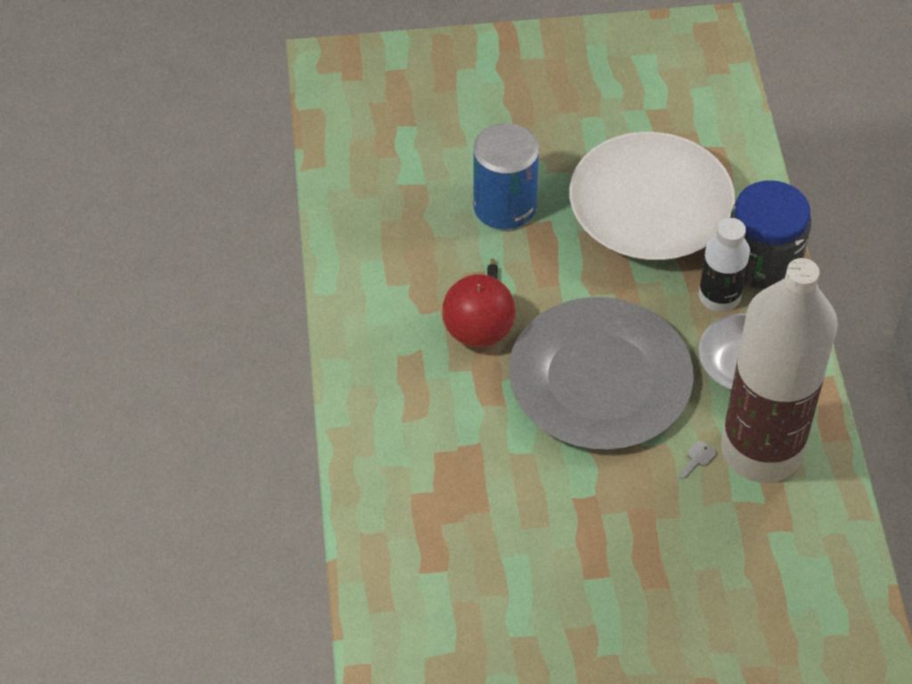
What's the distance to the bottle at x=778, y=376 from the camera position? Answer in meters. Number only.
1.9
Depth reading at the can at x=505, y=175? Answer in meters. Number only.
2.1
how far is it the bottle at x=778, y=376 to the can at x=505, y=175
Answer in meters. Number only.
0.4
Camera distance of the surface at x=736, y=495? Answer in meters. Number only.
2.0
